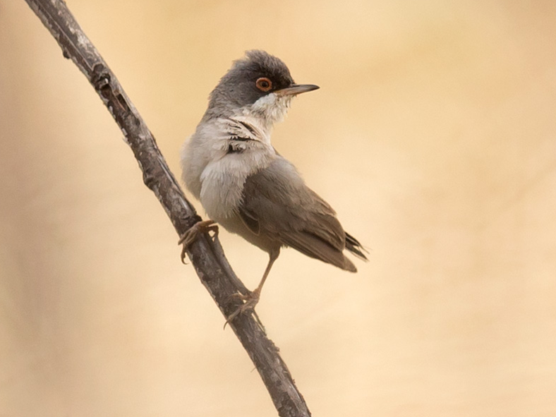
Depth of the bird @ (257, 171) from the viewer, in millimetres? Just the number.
289
